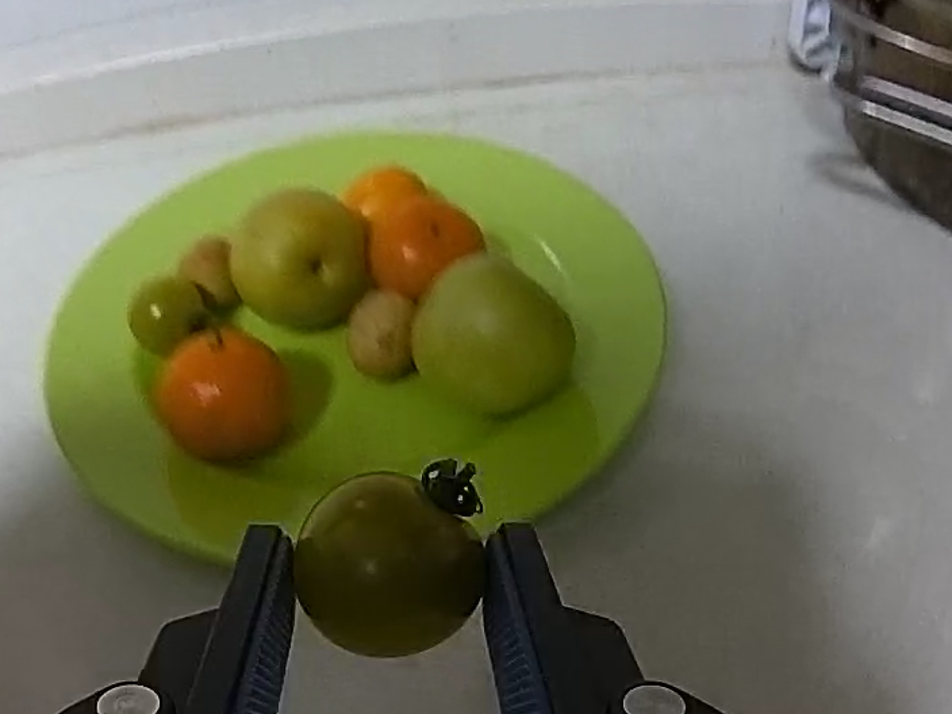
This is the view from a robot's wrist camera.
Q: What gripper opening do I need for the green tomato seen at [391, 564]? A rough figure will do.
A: 3 cm, roughly.
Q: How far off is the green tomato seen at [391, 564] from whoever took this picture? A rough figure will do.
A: About 11 cm.
